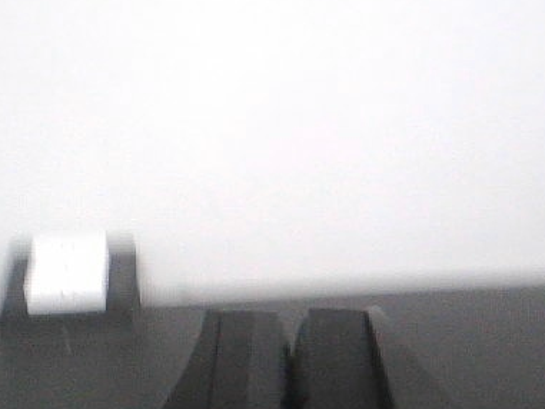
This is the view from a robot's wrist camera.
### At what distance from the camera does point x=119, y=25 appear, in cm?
84.7 centimeters

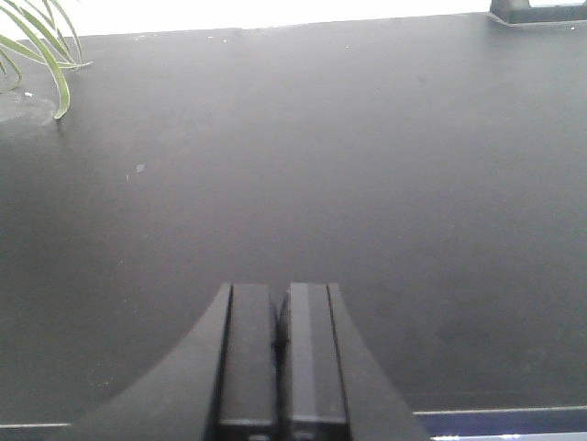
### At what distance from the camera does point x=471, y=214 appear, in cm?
35.8 centimeters

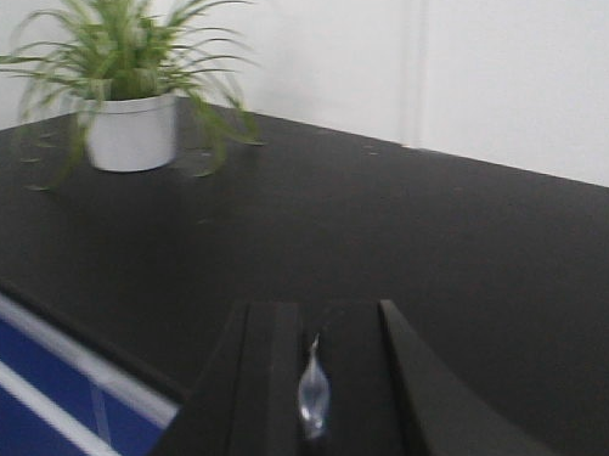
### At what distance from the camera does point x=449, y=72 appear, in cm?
104.4 centimeters

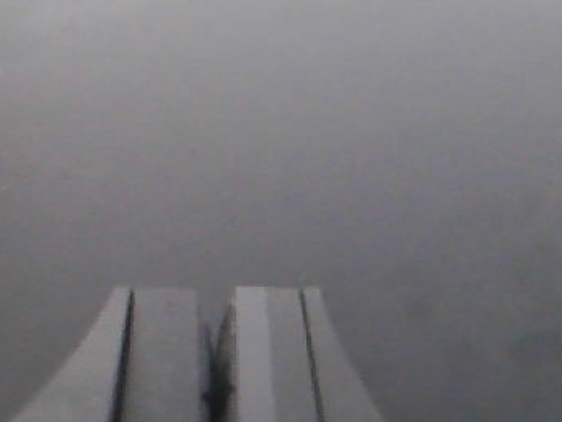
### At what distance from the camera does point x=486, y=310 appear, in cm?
30.4 centimeters

